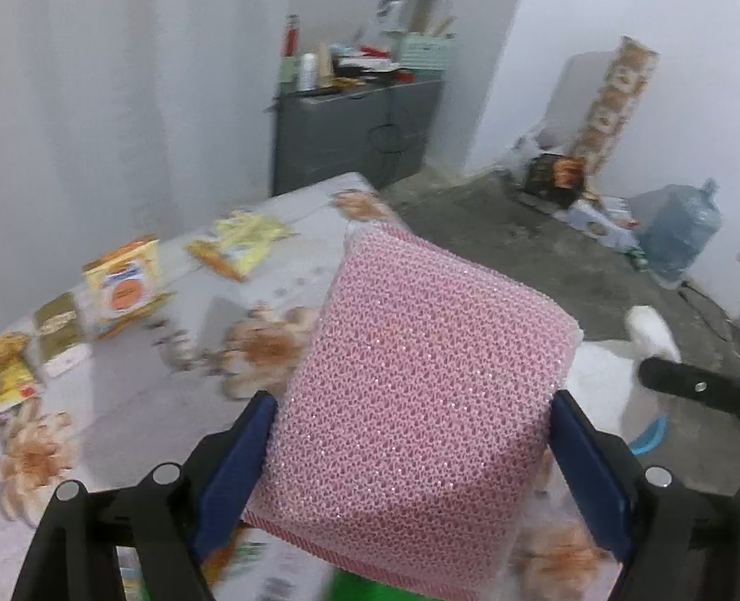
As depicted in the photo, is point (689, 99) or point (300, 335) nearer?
point (300, 335)

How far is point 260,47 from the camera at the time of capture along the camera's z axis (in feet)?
2.554

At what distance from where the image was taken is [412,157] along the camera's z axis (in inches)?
51.76

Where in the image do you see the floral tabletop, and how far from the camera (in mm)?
(114, 409), 280 mm

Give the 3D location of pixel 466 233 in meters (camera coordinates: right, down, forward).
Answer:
(0.319, -0.222, 1.240)

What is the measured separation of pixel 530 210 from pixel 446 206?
373 millimetres

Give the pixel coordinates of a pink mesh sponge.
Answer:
(419, 415)

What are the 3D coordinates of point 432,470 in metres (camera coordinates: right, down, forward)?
(0.016, 0.047, 0.097)

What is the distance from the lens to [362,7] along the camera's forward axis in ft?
3.324

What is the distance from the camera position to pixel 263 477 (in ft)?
0.330

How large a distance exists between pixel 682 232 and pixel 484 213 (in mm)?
818

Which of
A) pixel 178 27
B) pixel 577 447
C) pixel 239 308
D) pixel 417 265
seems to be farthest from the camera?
pixel 178 27

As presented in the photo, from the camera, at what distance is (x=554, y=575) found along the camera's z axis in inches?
9.07

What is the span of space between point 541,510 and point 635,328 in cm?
19.2

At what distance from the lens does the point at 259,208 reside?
47.8 centimetres

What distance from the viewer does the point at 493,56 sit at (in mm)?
1061

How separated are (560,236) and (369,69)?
913mm

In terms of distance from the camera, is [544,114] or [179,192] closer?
[179,192]

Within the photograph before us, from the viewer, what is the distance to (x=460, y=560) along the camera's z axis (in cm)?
9.0
